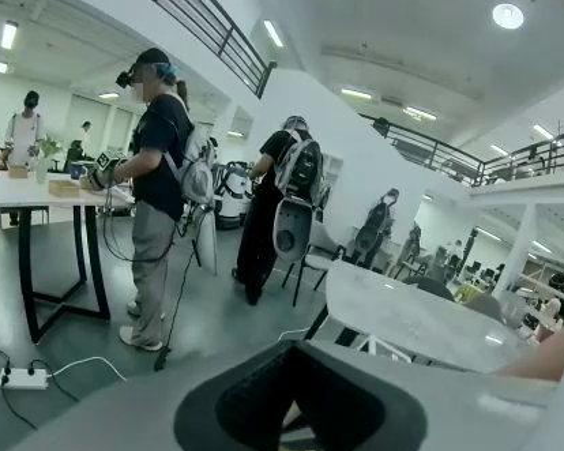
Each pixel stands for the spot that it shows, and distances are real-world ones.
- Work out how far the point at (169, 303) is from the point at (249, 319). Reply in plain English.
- The point at (249, 319) lies at a distance from the point at (169, 303) of about 0.62 m.
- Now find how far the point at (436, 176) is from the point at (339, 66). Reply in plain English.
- Straight-line distance, the point at (339, 66) to the point at (436, 176): 4.68 m.
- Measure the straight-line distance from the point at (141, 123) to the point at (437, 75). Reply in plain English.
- As the crow flies, the point at (141, 123) to the point at (437, 75) is 6.90 m.
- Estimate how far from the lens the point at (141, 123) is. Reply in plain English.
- The point at (141, 123) is at a depth of 0.78 m.
